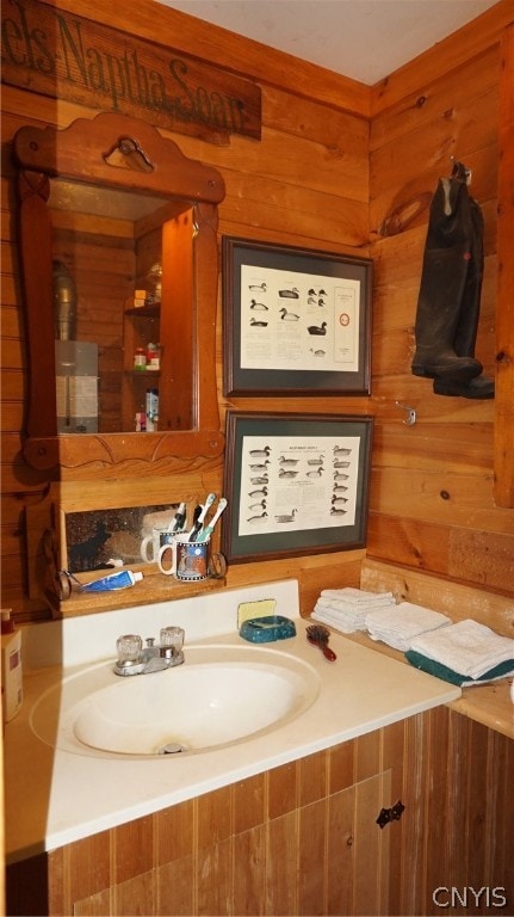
In camera coordinates, the toothpaste tube has a depth of one hundred fifty centimetres.
The vector from the wooden mirror frame at (38,289) to the black rubber boot at (450,287) has a length of seventy-four centimetres.
The distance between the lens and point (148,522) is one hundred fifty-nine centimetres.
The estimated depth of the black rubber boot at (450,287) from the camera is one hundred fifty-one centimetres.
